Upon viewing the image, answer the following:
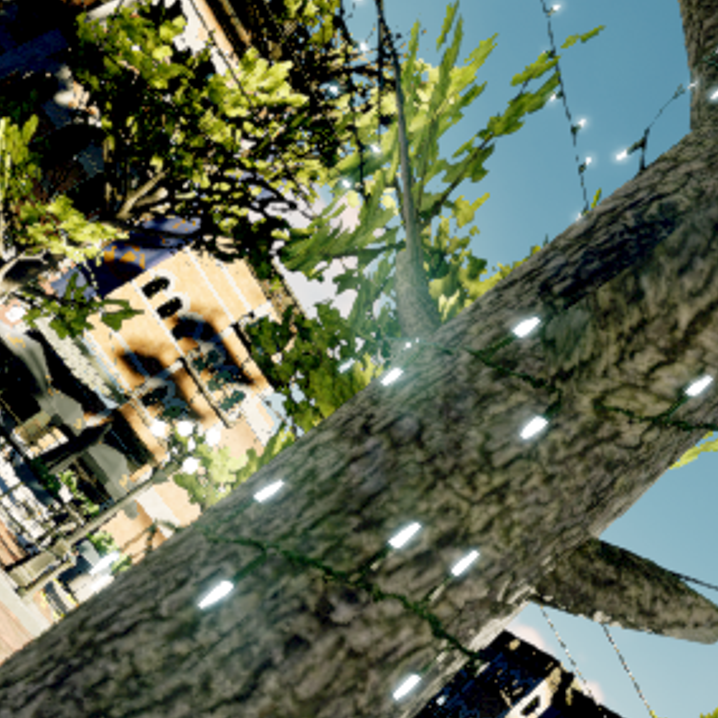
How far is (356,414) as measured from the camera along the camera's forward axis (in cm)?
85

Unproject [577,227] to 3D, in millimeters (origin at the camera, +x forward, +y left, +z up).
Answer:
(989, -266, 153)

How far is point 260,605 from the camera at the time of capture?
691 millimetres

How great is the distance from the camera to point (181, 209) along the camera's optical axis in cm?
1475

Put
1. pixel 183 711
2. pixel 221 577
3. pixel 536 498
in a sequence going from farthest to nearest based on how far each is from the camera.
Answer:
pixel 536 498 → pixel 221 577 → pixel 183 711

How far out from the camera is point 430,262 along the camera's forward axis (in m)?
14.6

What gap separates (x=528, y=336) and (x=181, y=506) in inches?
1441

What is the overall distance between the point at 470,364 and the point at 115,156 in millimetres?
14037

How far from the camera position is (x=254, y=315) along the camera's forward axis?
3324cm

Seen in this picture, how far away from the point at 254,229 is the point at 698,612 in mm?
13174

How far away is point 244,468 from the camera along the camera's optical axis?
1345 cm

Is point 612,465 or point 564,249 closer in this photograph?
point 612,465

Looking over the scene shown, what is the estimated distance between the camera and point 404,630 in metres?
0.72

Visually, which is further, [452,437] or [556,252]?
[556,252]

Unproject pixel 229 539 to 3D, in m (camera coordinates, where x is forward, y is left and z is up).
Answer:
(0.71, 0.11, -0.16)

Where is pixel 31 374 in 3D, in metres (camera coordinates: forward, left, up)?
(17.57, 6.81, -0.45)

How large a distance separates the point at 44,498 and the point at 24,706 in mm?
15876

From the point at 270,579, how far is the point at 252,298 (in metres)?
34.2

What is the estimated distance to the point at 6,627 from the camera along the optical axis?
1005cm

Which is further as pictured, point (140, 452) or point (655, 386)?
point (140, 452)

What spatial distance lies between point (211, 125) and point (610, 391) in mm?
11765

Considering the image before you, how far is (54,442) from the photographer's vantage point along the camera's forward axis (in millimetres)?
29521

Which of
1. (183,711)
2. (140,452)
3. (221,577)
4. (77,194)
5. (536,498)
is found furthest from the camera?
(140,452)
